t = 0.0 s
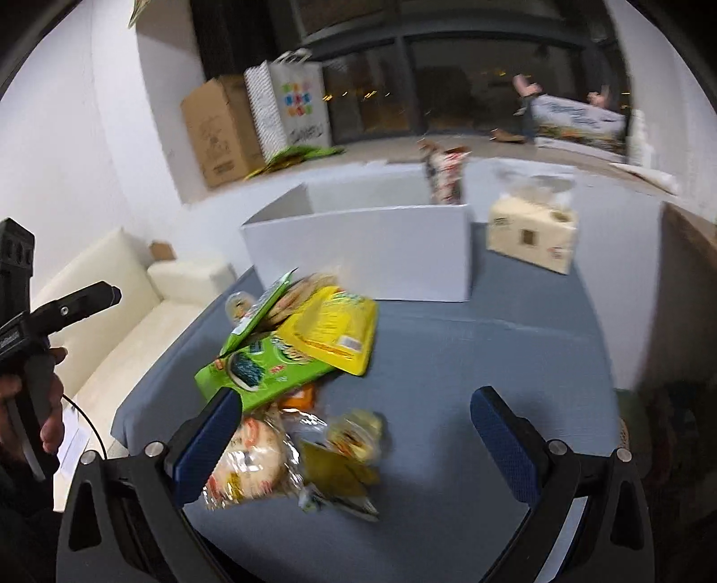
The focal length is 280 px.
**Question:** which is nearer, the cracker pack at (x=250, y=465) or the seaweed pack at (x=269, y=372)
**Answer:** The cracker pack.

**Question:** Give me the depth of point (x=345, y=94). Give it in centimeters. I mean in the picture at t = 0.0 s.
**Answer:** 85.7 cm.

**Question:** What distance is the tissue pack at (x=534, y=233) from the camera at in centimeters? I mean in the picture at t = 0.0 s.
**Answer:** 30.7 cm.

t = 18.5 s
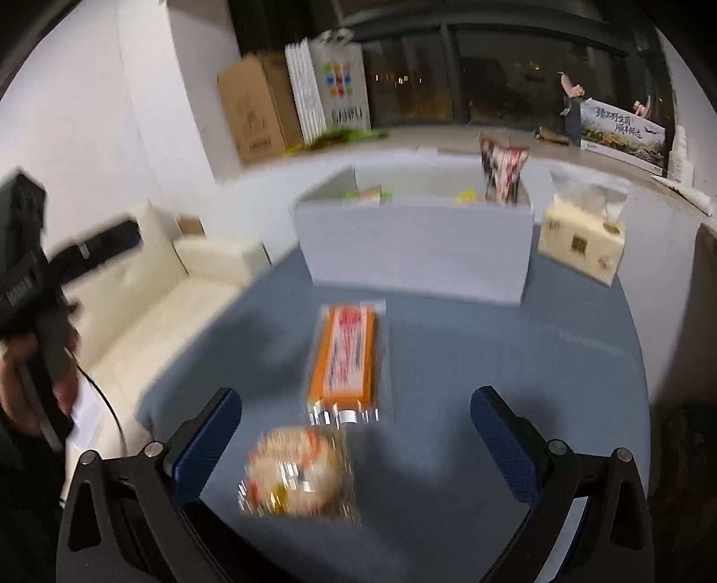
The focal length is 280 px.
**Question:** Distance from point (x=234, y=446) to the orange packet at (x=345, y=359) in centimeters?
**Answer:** 13.9 cm.

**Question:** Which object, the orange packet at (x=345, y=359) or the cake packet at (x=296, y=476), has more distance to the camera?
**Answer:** The orange packet.

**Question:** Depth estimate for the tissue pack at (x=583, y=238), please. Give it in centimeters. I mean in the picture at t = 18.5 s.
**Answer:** 26.5 cm.

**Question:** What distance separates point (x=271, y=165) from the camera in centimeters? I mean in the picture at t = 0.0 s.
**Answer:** 69.0 cm.

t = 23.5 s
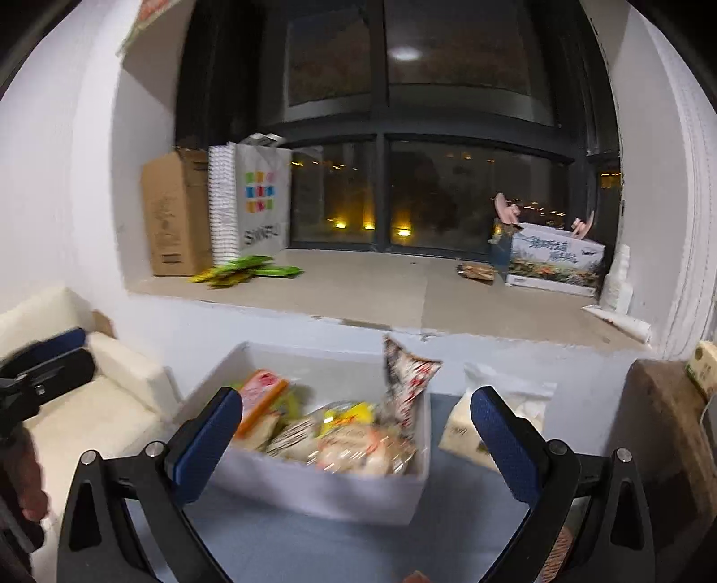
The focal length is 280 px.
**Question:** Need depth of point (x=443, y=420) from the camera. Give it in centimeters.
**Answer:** 41.0 cm.

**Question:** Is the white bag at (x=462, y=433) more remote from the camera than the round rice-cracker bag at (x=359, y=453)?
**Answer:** Yes.

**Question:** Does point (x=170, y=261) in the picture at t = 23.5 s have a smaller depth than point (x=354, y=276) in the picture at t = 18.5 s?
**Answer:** No.

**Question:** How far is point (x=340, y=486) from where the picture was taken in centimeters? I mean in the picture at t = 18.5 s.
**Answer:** 17.3 cm.

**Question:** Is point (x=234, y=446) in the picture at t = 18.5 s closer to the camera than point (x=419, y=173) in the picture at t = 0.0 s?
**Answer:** Yes.

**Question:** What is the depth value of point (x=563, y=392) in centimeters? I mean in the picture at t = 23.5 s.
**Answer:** 39.6 cm.

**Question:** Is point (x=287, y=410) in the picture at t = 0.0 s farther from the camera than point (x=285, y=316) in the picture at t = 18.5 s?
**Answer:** No.

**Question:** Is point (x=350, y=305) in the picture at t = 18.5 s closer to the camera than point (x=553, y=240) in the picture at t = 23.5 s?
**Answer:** Yes.

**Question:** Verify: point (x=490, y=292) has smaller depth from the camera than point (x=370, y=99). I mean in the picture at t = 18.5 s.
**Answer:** Yes.

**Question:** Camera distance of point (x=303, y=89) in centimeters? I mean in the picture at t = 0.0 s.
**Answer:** 77.2 cm.

